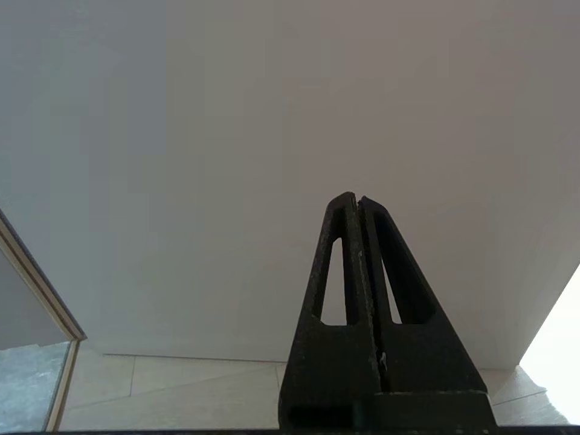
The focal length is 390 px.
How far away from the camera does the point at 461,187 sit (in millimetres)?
523

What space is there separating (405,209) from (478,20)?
0.834 feet

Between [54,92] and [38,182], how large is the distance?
5.97 inches

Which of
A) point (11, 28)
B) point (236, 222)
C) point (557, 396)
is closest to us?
point (11, 28)

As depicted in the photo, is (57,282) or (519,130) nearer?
(519,130)

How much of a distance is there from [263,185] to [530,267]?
1.488 feet

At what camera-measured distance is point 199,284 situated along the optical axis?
0.693m

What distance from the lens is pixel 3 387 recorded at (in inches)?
33.00

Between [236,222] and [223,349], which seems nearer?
[236,222]

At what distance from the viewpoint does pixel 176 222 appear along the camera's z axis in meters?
0.603

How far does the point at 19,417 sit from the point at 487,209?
0.938 metres

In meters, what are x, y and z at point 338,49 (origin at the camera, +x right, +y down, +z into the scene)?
(0.052, -0.181, 0.421)

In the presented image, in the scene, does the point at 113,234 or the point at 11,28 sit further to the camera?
the point at 113,234

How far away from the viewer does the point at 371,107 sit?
461 millimetres

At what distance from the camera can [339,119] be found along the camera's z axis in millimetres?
475

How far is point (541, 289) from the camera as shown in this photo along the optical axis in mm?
642

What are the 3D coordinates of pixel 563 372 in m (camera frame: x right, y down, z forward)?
(0.614, 0.348, 0.819)

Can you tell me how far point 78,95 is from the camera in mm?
479

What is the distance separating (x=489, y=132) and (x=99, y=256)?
0.616 metres

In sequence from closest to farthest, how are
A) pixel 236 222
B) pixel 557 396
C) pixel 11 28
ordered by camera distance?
pixel 11 28 → pixel 236 222 → pixel 557 396

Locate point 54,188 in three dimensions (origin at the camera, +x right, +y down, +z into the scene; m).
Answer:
(-0.332, -0.041, 0.576)

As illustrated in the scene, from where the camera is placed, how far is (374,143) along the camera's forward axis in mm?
491

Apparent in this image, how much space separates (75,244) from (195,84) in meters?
0.359
